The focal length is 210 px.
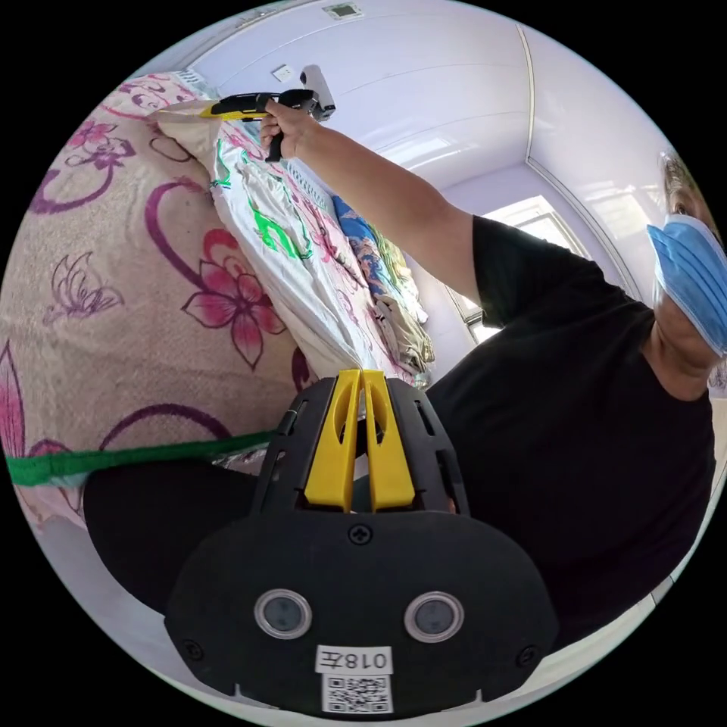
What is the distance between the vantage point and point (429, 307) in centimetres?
211.7

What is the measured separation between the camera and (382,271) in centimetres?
141.2

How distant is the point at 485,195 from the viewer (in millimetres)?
1909

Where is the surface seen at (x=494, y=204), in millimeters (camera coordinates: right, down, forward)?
(1576, -2059, 1885)

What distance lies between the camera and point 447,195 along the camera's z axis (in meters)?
2.07

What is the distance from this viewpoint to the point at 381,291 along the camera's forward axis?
4.391 feet

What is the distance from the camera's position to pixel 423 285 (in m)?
2.15

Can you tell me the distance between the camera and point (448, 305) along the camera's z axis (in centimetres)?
206.1

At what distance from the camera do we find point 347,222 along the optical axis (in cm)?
165.3

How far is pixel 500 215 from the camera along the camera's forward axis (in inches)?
74.97
